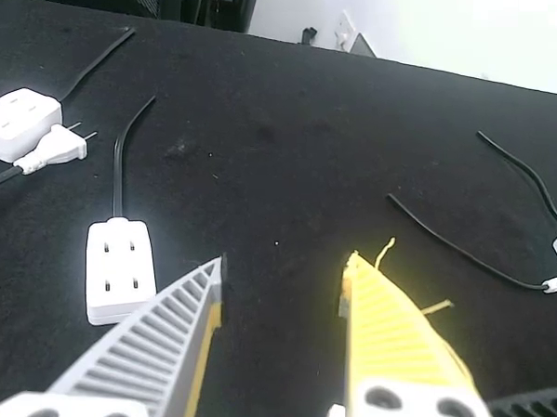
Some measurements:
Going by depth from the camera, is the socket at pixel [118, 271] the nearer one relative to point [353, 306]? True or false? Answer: false
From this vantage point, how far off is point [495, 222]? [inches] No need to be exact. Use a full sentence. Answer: Seen from the camera, point [495, 222] lies at a depth of 13 in.
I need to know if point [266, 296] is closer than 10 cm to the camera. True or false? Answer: false
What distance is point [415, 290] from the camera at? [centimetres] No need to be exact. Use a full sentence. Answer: The distance between the lens and point [415, 290] is 27 cm.
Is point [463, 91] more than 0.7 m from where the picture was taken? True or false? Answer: false
